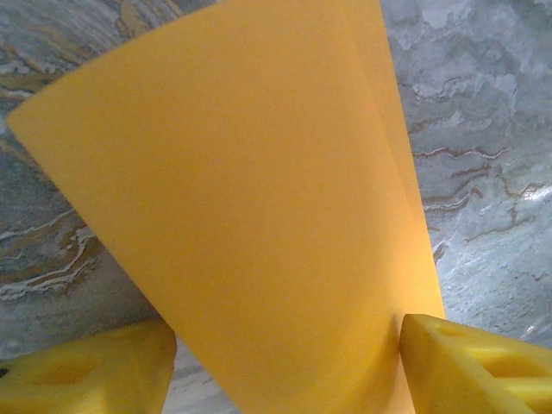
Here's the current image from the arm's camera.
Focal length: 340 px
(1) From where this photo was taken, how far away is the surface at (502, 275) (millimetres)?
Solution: 159 millimetres.
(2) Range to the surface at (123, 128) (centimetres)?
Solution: 6.5 centimetres.
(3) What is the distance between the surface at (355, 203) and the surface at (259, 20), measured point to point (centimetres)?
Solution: 5.3 centimetres.
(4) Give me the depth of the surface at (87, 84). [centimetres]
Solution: 6.3 centimetres.
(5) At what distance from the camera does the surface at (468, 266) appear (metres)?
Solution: 0.145 metres.
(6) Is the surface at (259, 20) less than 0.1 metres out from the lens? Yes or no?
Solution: Yes.
